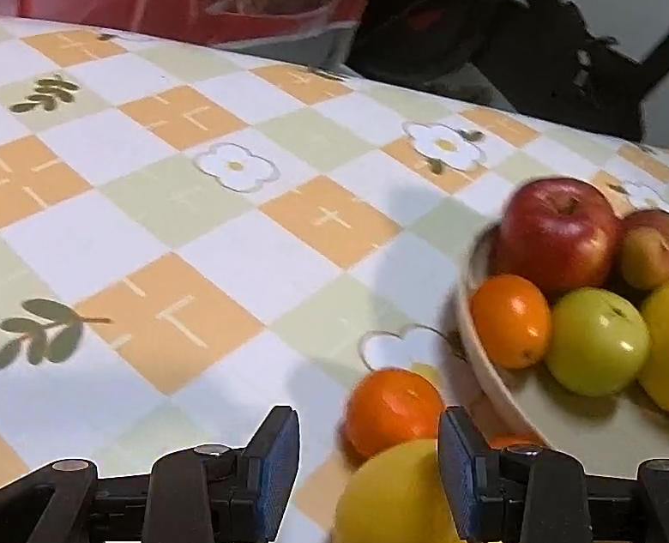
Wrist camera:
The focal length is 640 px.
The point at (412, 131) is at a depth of 40.7cm.
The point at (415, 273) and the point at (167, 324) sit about 12.1cm from each other.
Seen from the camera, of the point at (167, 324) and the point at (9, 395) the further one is the point at (167, 324).
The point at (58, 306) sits 22.3cm from the camera.
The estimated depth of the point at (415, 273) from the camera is 29.9cm.
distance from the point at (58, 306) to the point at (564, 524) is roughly 20.0cm
